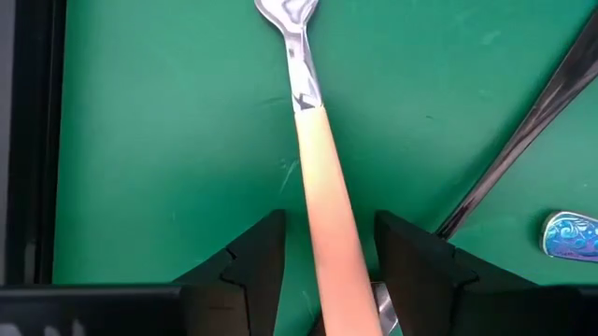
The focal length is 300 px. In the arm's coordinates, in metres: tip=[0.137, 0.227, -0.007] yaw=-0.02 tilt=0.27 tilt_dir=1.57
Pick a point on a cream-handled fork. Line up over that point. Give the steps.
Cream-handled fork: at (322, 200)
Going straight down, the gripper lands at: (330, 223)
Error right in the picture ≈ -0.003 m
Error up in the picture ≈ 0.010 m
Picture right, in the arm's axes = (cos(yaw), sin(yaw)) = (cos(-0.02), sin(-0.02)) = (1.000, -0.020)
Picture up, in the arm's axes = (-sin(yaw), cos(yaw)) = (0.020, 1.000)
Move = error right × picture right + error up × picture up = -0.003 × (1.000, -0.020) + 0.010 × (0.020, 1.000) = (-0.003, 0.010) m
Target = tip + move = (0.137, 0.227) + (-0.003, 0.010) = (0.134, 0.237) m
Length of the move = √((-0.003)² + 0.010²) = 0.010 m
Lined up before the move (within 0.02 m)? 0.010 < 0.02, so yes
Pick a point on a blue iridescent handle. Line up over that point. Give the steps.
Blue iridescent handle: at (572, 236)
Going straight down, the gripper lands at: (330, 223)
Error right in the picture ≈ 0.087 m
Error up in the picture ≈ -0.005 m
Picture right, in the arm's axes = (cos(yaw), sin(yaw)) = (cos(-0.02), sin(-0.02)) = (1.000, -0.020)
Picture up, in the arm's axes = (-sin(yaw), cos(yaw)) = (0.020, 1.000)
Move = error right × picture right + error up × picture up = 0.087 × (1.000, -0.020) + (-0.005) × (0.020, 1.000) = (0.087, -0.007) m
Target = tip + move = (0.137, 0.227) + (0.087, -0.007) = (0.224, 0.220) m
Length of the move = √(0.087² + (-0.007)²) = 0.087 m
Lined up before the move (within 0.02 m)? 0.087 ≥ 0.02, so no
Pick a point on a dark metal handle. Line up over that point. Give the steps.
Dark metal handle: at (528, 135)
Going straight down, the gripper lands at: (330, 223)
Error right in the picture ≈ 0.069 m
Error up in the picture ≈ 0.031 m
Picture right, in the arm's axes = (cos(yaw), sin(yaw)) = (cos(-0.02), sin(-0.02)) = (1.000, -0.020)
Picture up, in the arm's axes = (-sin(yaw), cos(yaw)) = (0.020, 1.000)
Move = error right × picture right + error up × picture up = 0.069 × (1.000, -0.020) + 0.031 × (0.020, 1.000) = (0.070, 0.030) m
Target = tip + move = (0.137, 0.227) + (0.070, 0.030) = (0.207, 0.257) m
Length of the move = √(0.070² + 0.030²) = 0.076 m
Lined up before the move (within 0.02 m)? 0.076 ≥ 0.02, so no
